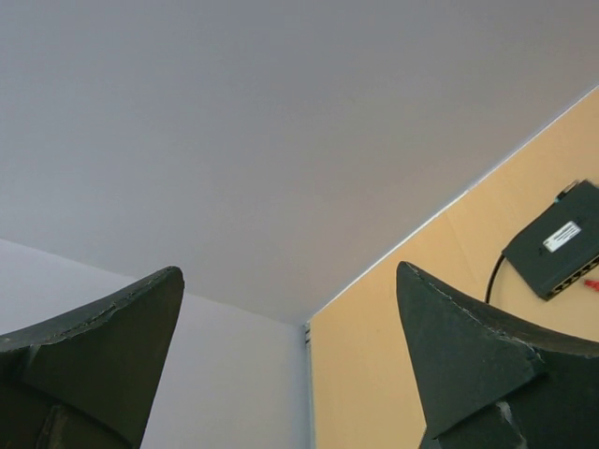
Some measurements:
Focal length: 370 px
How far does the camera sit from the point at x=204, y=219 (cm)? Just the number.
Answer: 79
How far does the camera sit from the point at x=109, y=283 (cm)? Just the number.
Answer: 89
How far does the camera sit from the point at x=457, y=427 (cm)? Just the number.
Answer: 9
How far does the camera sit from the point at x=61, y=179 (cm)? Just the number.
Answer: 70
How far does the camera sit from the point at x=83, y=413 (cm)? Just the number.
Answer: 8
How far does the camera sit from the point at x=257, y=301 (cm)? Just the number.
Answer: 103
